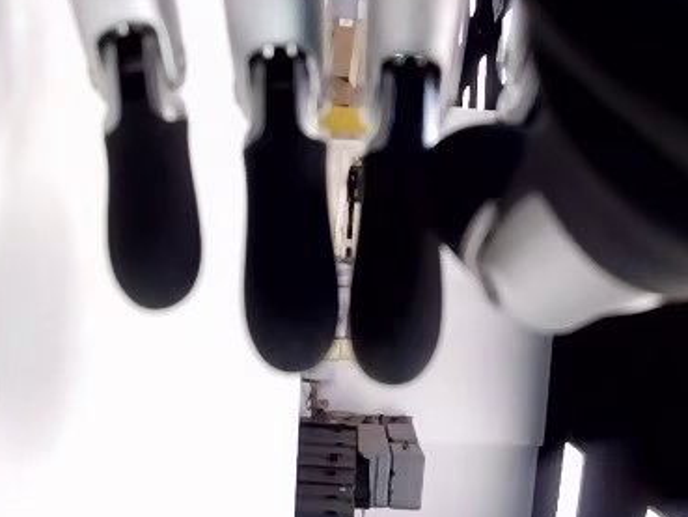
Between the surface at 536,428 and the surface at 6,411, the distance is 17.4 ft.
The surface at 545,456 lies at roughly 16.9 ft from the camera.
The range from the camera to the surface at 509,338 is 17.2 ft.
Straight-line distance, the surface at 545,456 to the surface at 509,338: 2.8 ft.
The camera sees the surface at 6,411 at a depth of 0.6 ft.
